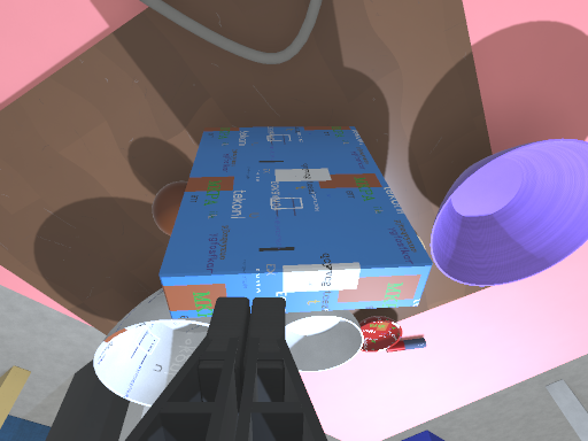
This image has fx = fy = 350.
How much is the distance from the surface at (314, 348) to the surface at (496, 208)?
21.6 cm.
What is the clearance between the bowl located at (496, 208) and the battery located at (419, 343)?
14.2 cm.
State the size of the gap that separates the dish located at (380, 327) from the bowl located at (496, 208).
9.9 cm.
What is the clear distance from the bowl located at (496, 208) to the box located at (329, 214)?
5.3 cm.
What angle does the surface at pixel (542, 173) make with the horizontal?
51°.
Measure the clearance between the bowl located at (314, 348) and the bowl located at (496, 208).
8.9 cm.
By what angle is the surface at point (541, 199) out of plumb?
39°.
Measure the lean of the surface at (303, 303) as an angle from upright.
90°.
